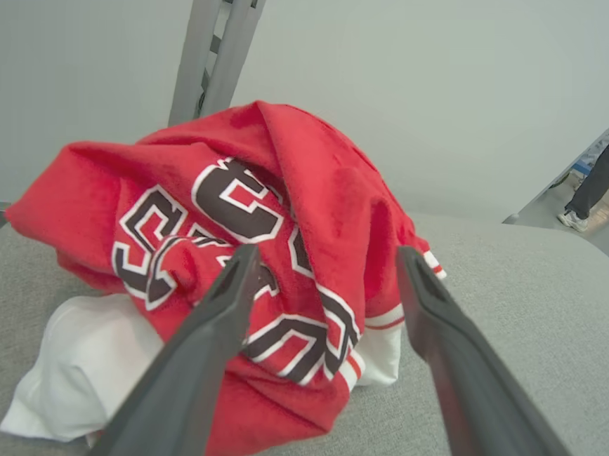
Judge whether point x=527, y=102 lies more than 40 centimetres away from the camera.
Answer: yes
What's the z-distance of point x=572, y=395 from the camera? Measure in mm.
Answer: approximately 309 millimetres
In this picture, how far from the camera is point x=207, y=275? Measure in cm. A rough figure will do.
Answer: approximately 12 centimetres
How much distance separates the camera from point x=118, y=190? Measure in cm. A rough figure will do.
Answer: approximately 15 centimetres
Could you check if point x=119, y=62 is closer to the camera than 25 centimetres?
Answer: no
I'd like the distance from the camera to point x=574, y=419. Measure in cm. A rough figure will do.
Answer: approximately 29 centimetres
